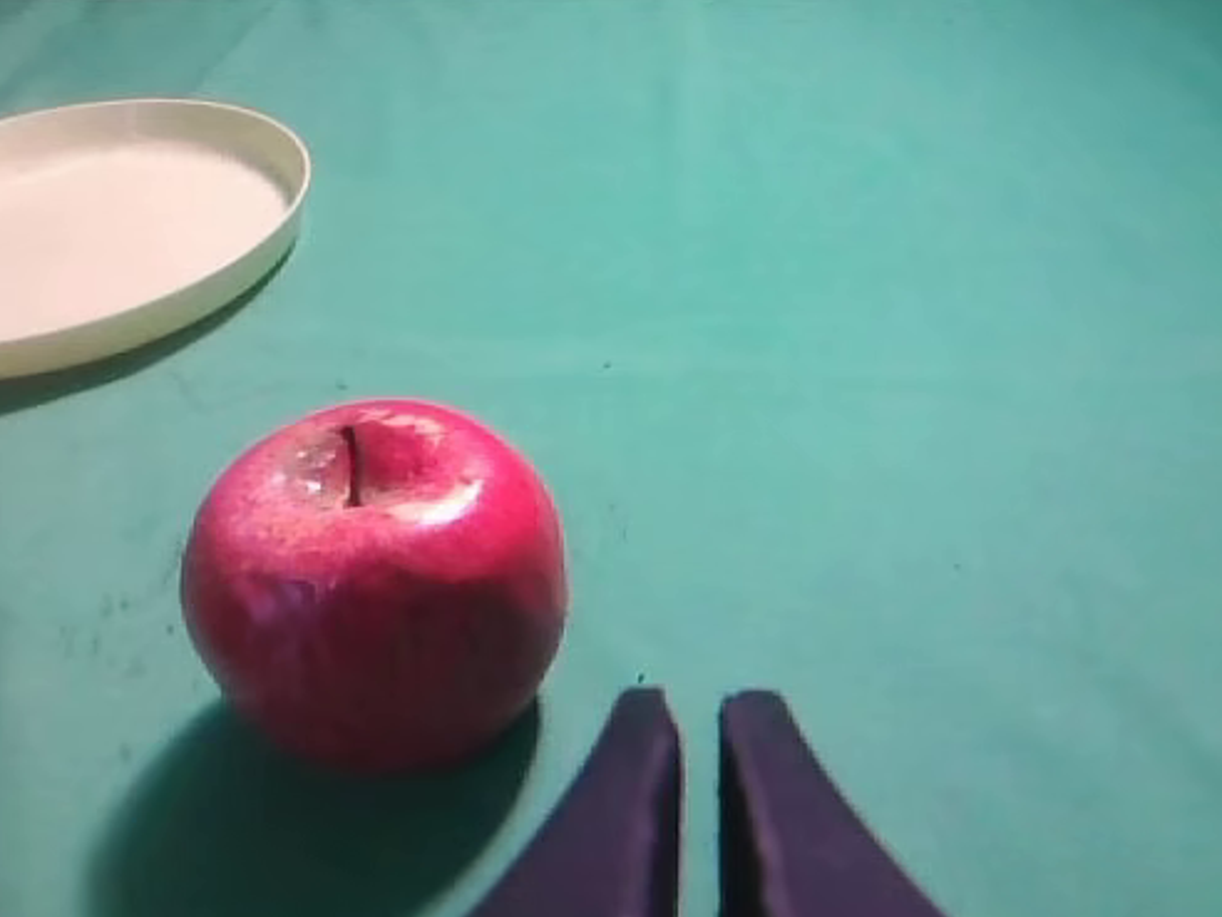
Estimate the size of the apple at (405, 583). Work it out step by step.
Real span: about 7.4 cm
Edge pixels: (182, 583), (565, 583)
Apparent span = 565 - 182 = 383 px
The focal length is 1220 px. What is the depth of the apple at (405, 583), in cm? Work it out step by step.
Distance from the camera = focal length * real span / apparent span = 1220 * 7.4 / 383 = 23.6 cm
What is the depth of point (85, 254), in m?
0.45
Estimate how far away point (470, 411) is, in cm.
37.5
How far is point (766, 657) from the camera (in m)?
0.30
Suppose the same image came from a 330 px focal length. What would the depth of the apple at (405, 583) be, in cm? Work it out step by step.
Distance from the camera = focal length * real span / apparent span = 330 * 7.4 / 383 = 6.4 cm
